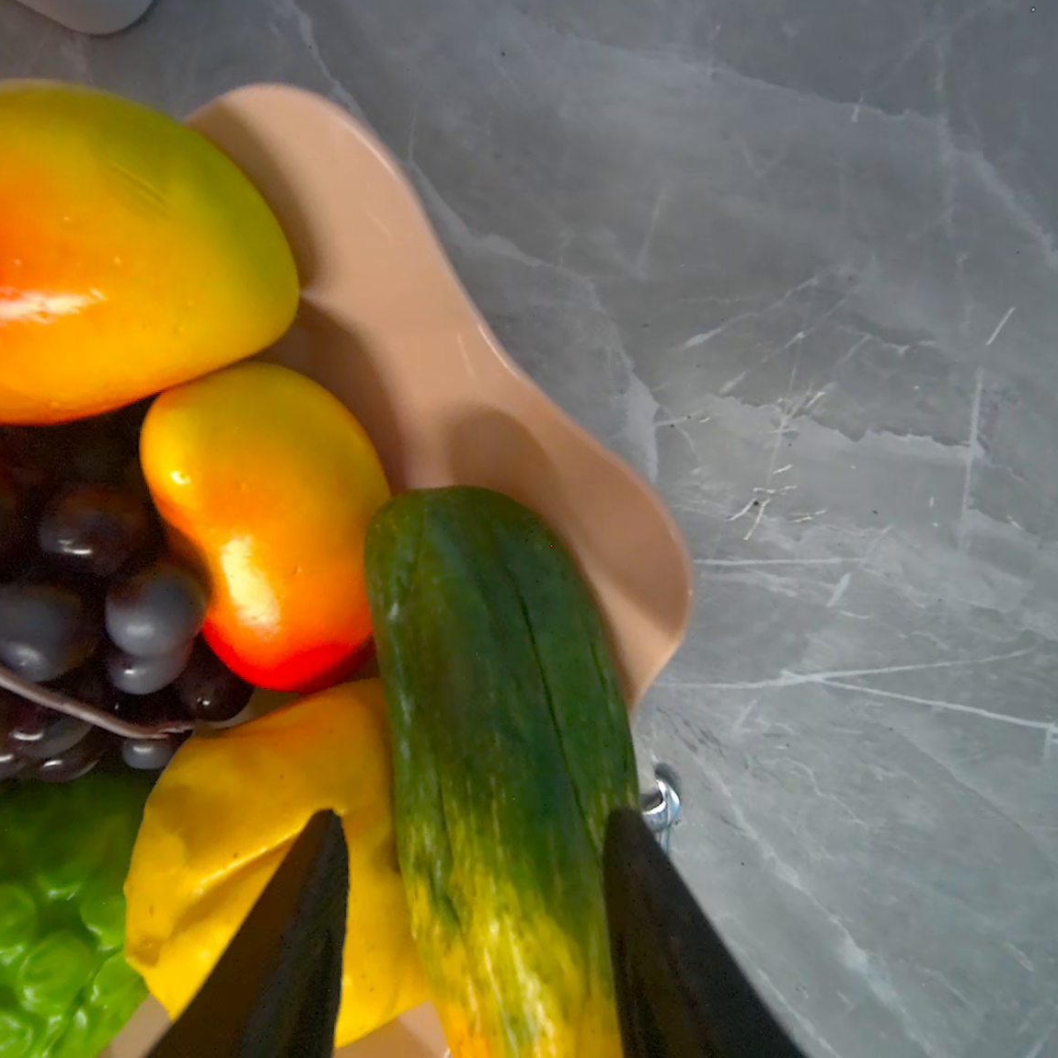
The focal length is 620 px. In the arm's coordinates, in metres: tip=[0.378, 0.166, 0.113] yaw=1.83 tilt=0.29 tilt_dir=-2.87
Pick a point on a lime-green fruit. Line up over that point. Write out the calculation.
Lime-green fruit: pixel (5, 975)
Where the gripper would land: (491, 803)
Gap right in the picture ≈ -0.101 m
Gap up in the picture ≈ -0.050 m
Picture right, in the arm's axes = (cos(yaw), sin(yaw)) = (cos(1.83), sin(1.83)) = (-0.256, 0.967)
Picture up, in the arm's axes = (-sin(yaw), cos(yaw)) = (-0.967, -0.256)
Move = gap right × picture right + gap up × picture up = -0.101 × (-0.256, 0.967) + (-0.050) × (-0.967, -0.256) = (0.074, -0.085) m
Target = tip + move = (0.378, 0.166) + (0.074, -0.085) = (0.452, 0.081) m
Length of the move = √(0.074² + (-0.085)²) = 0.113 m
Lined up before moving (within 0.02 m)? 0.113 ≥ 0.02, so no
